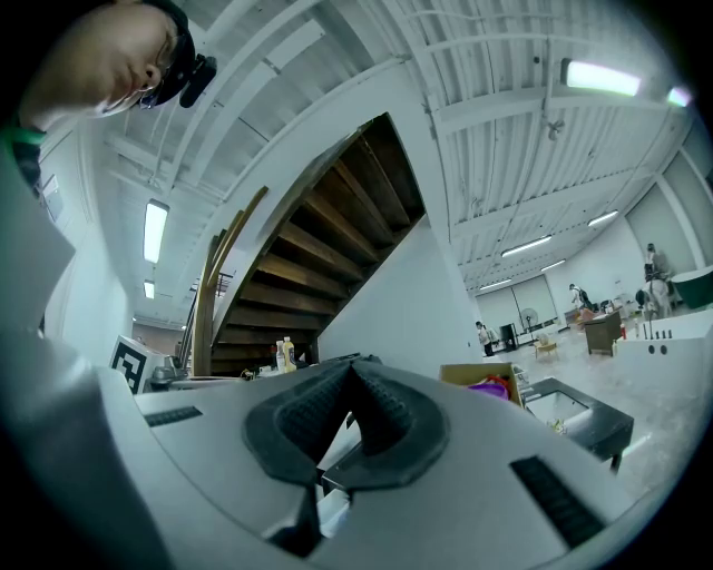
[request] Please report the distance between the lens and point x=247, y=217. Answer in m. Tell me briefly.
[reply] 1.19 meters from the camera.
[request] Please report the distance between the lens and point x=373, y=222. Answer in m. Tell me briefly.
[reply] 1.54 meters from the camera.
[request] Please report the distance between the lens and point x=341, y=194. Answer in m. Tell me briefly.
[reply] 1.18 meters from the camera.
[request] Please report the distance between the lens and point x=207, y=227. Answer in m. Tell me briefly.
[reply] 1.43 meters from the camera.
